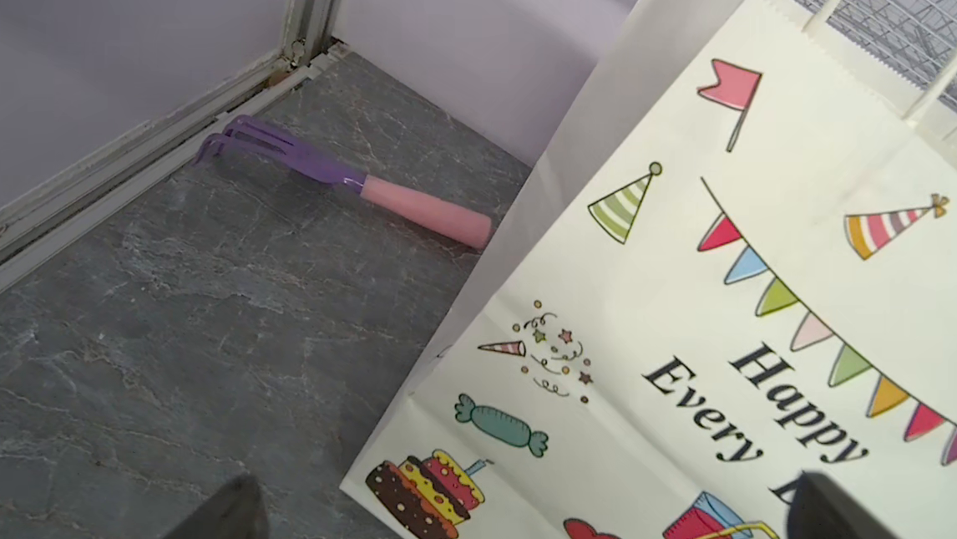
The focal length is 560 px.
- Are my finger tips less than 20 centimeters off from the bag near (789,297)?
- Yes
